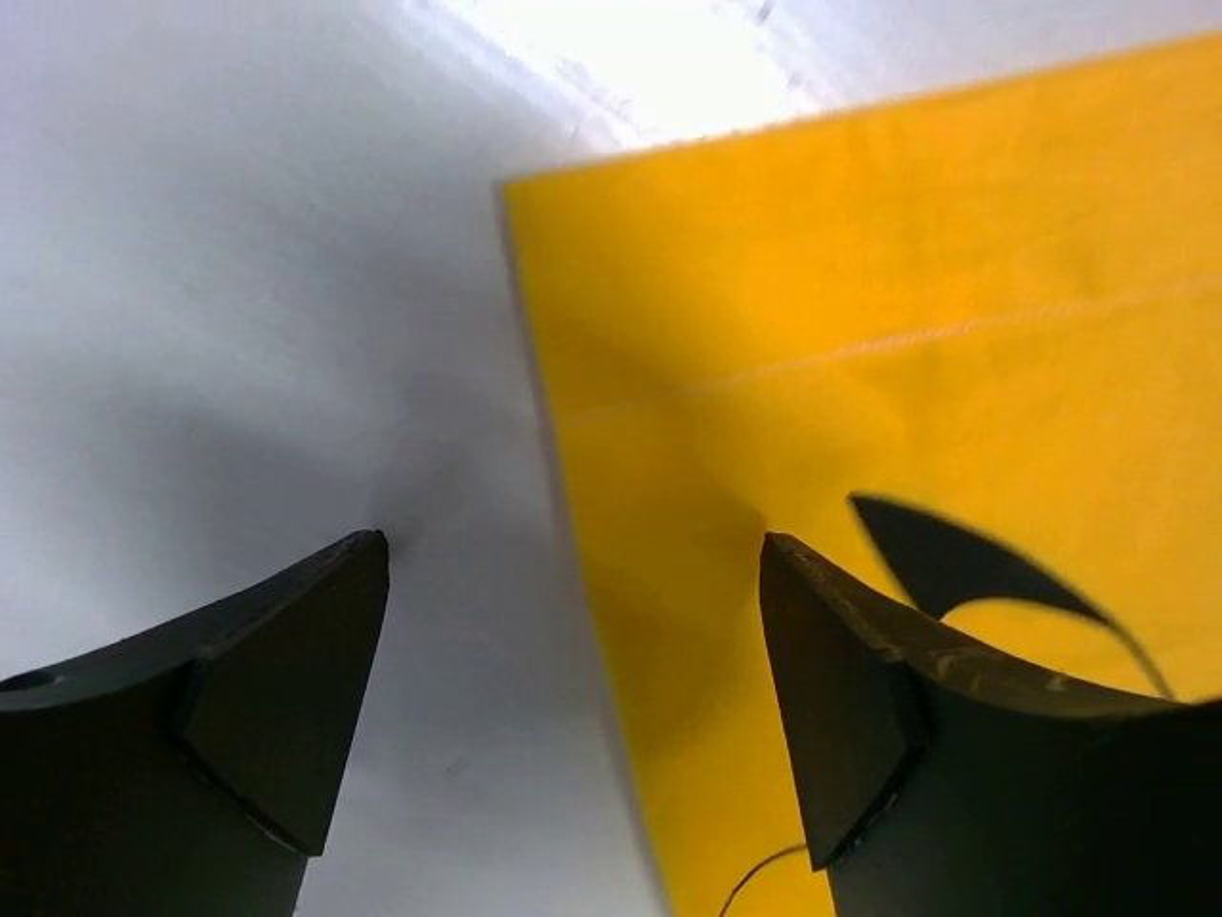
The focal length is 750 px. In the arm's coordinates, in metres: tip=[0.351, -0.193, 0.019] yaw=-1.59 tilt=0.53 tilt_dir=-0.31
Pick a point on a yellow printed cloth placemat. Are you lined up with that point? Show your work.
Yellow printed cloth placemat: pixel (944, 304)
Going straight down, the gripper lands at: (566, 538)
Offset right in the image ≈ 0.072 m
Offset up in the image ≈ 0.046 m
Image right, in the arm's axes = (cos(yaw), sin(yaw)) = (cos(-1.59), sin(-1.59)) = (-0.019, -1.000)
Image up, in the arm's axes = (-sin(yaw), cos(yaw)) = (1.000, -0.019)
Move = offset right × image right + offset up × image up = 0.072 × (-0.019, -1.000) + 0.046 × (1.000, -0.019) = (0.045, -0.073) m
Target = tip + move = (0.351, -0.193) + (0.045, -0.073) = (0.396, -0.266) m
Distance to move = √(0.045² + (-0.073)²) = 0.086 m
Lined up (within 0.02 m)? 0.086 ≥ 0.02, so no
